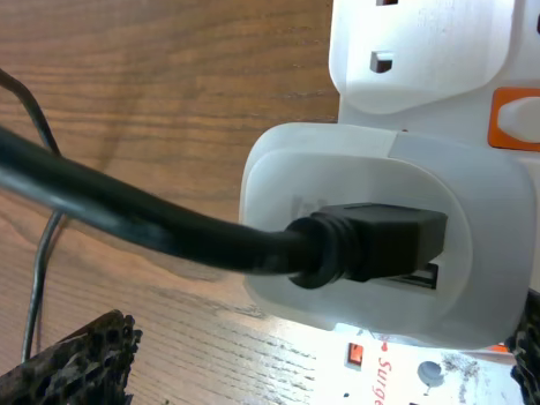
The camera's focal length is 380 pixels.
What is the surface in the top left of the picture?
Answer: A brown wooden surface
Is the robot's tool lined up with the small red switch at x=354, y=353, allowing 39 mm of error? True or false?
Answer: True
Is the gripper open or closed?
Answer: The gripper is open.
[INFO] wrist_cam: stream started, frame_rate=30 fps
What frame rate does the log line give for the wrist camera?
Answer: The log line gives a frame rate of 30 fps.
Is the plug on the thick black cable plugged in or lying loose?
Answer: It is plugged in.
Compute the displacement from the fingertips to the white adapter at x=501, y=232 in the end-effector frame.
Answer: Right by 37 mm, then up by 36 mm, then back by 12 mm
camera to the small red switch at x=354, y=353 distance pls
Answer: 116 mm
